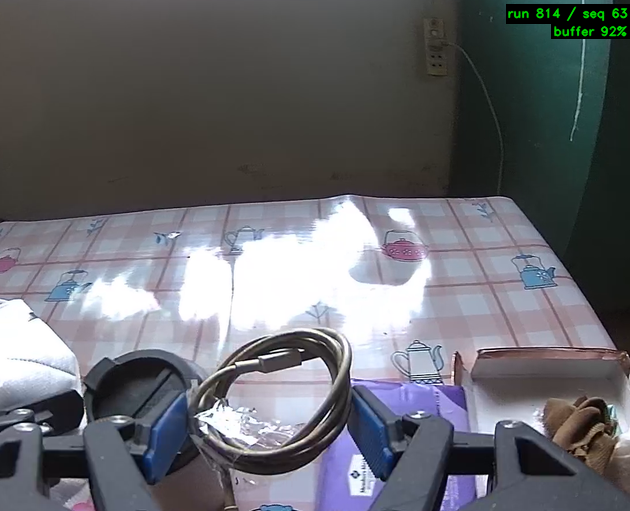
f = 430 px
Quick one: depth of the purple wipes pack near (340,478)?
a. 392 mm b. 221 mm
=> b
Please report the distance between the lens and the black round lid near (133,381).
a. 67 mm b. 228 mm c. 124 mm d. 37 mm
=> b
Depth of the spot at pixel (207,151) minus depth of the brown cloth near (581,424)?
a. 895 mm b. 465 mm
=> a
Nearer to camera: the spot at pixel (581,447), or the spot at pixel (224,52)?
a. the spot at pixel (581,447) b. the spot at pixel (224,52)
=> a
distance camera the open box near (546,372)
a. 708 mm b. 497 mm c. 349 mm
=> c
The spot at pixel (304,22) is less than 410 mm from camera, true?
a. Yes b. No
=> b
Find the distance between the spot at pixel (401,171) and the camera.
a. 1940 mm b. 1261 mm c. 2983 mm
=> b
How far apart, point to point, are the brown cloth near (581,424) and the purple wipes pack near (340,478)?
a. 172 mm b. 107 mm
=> a
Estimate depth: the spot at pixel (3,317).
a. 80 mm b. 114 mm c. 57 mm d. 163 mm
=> d
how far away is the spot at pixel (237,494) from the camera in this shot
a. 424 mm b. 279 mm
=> b
